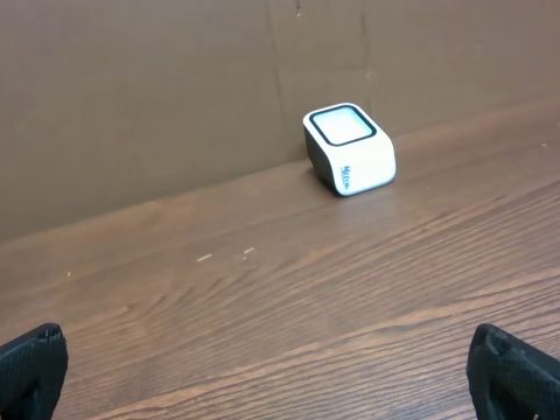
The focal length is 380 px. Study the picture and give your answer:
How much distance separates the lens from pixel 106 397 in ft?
0.973

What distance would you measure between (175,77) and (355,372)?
474 mm

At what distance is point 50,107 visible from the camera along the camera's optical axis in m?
0.542

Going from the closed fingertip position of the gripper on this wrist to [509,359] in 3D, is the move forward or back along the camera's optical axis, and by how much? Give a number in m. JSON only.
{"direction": "back", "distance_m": 0.018}

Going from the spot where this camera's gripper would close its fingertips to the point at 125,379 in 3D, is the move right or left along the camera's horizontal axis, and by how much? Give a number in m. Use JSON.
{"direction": "left", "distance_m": 0.124}

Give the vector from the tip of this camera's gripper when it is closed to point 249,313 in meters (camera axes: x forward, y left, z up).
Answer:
(0.260, 0.024, -0.063)

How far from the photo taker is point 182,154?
61.5cm

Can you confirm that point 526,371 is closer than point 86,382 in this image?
Yes

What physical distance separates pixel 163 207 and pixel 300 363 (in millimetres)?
374

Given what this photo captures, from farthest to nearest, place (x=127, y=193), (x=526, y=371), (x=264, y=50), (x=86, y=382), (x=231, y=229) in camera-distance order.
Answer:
(x=127, y=193), (x=264, y=50), (x=231, y=229), (x=86, y=382), (x=526, y=371)

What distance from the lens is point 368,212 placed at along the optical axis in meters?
0.471

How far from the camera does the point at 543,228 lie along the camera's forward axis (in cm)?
38.9

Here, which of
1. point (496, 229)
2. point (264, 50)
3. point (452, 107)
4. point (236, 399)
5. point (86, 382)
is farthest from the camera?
point (452, 107)

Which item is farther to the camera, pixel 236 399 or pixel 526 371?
pixel 236 399

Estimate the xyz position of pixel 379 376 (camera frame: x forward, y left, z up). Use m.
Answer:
(0.276, -0.072, -0.120)

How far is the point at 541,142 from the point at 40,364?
25.43 inches

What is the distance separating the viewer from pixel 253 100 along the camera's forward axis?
1.975 feet

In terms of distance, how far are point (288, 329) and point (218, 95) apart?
39.6cm

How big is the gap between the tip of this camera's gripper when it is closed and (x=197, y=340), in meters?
0.264

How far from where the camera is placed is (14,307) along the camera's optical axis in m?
0.424

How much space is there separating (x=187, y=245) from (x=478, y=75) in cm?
57.3

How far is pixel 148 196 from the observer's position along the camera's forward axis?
2.080ft

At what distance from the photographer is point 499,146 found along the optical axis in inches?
22.19

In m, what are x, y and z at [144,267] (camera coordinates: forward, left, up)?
(0.450, 0.165, -0.070)

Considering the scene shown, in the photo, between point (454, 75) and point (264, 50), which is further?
point (454, 75)

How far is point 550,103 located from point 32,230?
36.03 inches

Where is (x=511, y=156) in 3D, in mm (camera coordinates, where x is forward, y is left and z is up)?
(529, -315, 72)
